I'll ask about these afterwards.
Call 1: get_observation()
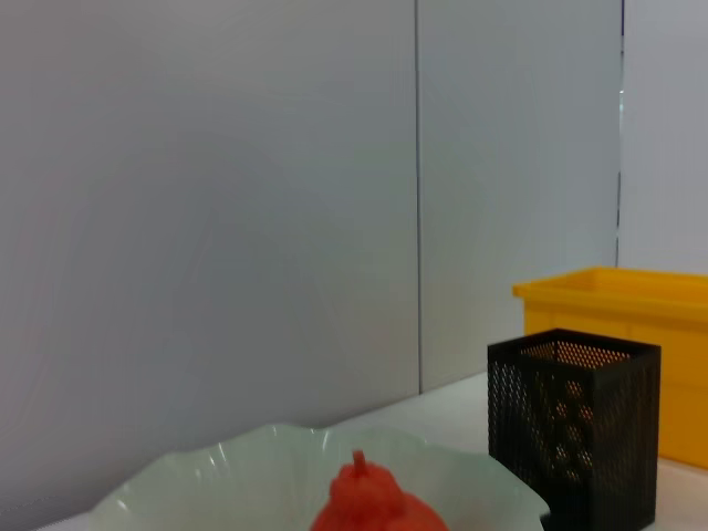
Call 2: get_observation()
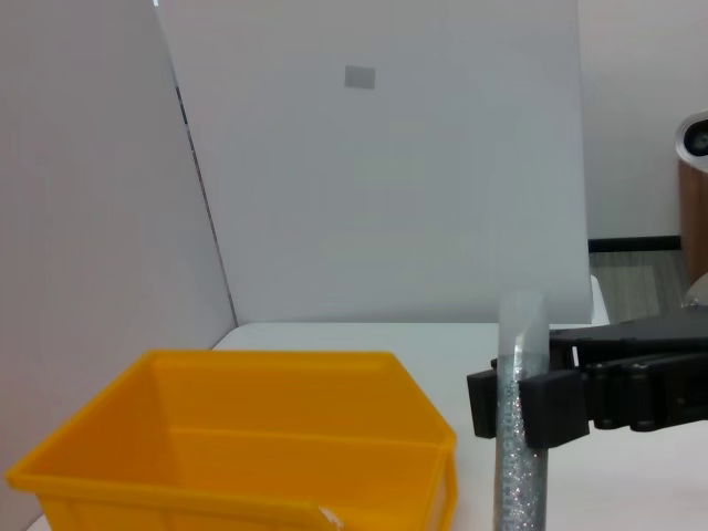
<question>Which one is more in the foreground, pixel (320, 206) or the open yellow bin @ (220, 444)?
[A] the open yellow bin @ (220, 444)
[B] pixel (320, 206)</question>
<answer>[A]</answer>
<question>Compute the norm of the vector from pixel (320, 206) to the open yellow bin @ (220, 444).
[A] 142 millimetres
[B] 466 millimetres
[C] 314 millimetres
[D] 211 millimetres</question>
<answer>[C]</answer>
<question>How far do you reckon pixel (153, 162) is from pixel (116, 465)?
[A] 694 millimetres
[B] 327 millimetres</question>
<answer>[B]</answer>
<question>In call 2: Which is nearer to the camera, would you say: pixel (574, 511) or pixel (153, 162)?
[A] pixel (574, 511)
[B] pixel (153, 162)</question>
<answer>[A]</answer>
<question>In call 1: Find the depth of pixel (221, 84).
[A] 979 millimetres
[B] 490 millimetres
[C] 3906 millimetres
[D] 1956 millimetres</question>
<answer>[B]</answer>
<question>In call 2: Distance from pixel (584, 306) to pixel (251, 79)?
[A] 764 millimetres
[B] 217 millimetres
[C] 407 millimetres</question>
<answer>[C]</answer>
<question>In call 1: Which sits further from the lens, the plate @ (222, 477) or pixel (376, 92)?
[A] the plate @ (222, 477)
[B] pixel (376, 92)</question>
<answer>[B]</answer>
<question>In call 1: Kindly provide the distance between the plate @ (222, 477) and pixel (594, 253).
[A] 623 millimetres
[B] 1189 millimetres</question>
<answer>[A]</answer>
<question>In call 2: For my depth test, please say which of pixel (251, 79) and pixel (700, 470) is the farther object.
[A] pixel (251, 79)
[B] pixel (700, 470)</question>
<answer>[A]</answer>
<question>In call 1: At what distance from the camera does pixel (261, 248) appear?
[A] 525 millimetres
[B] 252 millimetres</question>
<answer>[A]</answer>
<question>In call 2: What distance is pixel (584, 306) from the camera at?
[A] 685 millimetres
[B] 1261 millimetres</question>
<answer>[A]</answer>
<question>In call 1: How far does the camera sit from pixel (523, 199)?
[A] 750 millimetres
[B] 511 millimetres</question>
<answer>[A]</answer>
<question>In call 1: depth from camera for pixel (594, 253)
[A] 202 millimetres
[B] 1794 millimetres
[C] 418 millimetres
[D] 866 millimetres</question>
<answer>[D]</answer>
